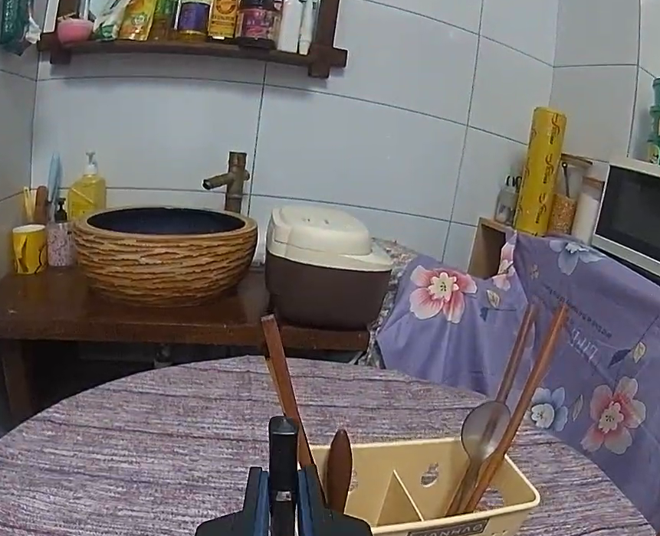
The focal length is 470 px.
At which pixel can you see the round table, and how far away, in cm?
[99, 498], 35.4 cm

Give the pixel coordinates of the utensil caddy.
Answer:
[436, 521]

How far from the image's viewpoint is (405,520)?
0.257 metres

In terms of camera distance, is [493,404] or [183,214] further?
[183,214]

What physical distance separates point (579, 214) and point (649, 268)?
290 millimetres

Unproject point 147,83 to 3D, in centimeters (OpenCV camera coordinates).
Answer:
(-44.1, -48.7, 106.9)

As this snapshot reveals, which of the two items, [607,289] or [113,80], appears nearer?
[607,289]

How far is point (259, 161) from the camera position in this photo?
120.1cm

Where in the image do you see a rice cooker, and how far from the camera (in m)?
(325, 268), 0.792 m

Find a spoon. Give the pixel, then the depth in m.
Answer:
(484,429), 0.275 m

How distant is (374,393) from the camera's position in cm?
63.7

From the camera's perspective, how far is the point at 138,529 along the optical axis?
1.084 ft

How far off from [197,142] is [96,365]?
2.027 feet

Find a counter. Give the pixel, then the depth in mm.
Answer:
(99, 315), 764 mm

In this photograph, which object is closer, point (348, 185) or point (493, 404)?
point (493, 404)

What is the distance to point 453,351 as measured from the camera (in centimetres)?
87.8

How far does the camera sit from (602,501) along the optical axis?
453 mm

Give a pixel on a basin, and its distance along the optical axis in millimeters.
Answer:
(165,256), 778 millimeters

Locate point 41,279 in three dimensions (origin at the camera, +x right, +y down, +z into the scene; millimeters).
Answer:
(-629, 2, 899)

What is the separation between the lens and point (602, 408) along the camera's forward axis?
2.623 ft

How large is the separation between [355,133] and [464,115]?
34.6 centimetres

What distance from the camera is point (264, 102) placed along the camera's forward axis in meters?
1.163

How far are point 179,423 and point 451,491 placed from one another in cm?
32.8
